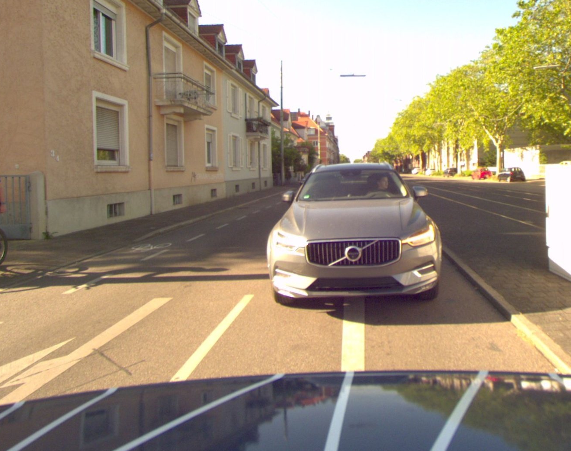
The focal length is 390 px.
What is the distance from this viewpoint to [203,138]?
19594mm

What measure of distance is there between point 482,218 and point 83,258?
10.0m

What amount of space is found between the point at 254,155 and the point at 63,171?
63.1 feet

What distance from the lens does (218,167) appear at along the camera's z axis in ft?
71.1

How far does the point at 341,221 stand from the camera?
15.1 feet

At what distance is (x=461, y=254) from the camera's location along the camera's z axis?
6824mm

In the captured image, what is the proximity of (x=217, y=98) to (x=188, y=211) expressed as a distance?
24.4 ft

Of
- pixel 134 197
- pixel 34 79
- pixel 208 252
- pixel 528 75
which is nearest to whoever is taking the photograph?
pixel 208 252

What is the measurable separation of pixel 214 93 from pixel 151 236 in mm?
12216

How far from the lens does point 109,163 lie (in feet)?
44.1

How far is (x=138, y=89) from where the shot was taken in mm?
13950

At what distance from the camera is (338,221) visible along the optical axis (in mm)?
4622

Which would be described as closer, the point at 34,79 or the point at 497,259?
the point at 497,259

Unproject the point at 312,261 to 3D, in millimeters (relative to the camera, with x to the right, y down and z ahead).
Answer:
(294, 340, 3963)

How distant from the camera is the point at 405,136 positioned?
232 ft

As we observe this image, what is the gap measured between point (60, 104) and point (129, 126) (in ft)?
9.72

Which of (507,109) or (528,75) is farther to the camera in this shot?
(507,109)

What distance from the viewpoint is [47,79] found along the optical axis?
10.1 m

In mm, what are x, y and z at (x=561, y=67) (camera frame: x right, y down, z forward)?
(19326, -10851, 23754)

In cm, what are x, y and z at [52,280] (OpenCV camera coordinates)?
(-386, 86, 768)

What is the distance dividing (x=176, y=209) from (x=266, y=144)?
17.4m

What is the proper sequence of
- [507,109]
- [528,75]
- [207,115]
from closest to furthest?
[207,115]
[528,75]
[507,109]

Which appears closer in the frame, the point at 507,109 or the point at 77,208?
the point at 77,208
